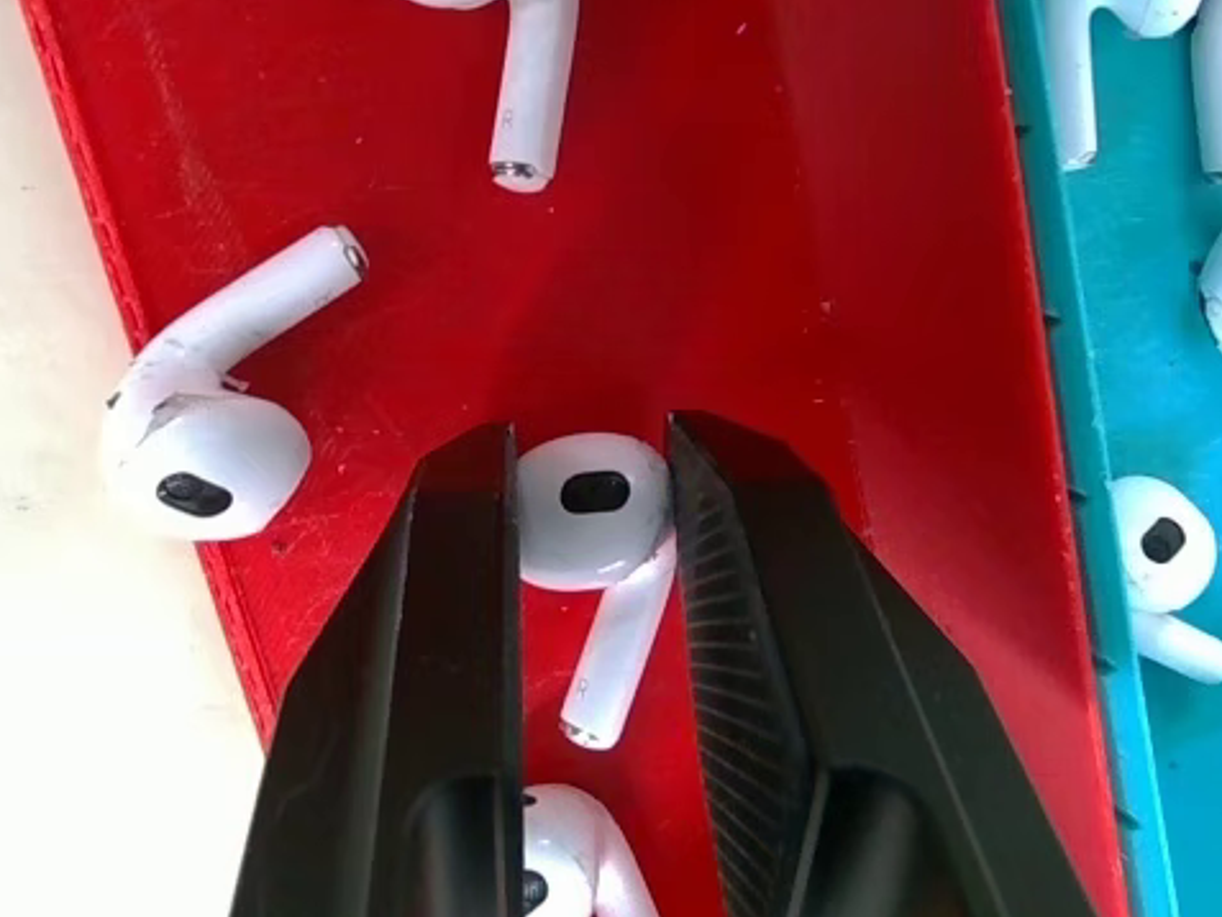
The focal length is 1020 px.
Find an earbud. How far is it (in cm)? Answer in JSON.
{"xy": [203, 457], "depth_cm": 8.5}
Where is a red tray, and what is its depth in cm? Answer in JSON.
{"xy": [777, 242], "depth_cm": 11.1}
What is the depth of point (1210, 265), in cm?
12.3
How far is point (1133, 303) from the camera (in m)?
0.123
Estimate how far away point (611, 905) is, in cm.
11.0
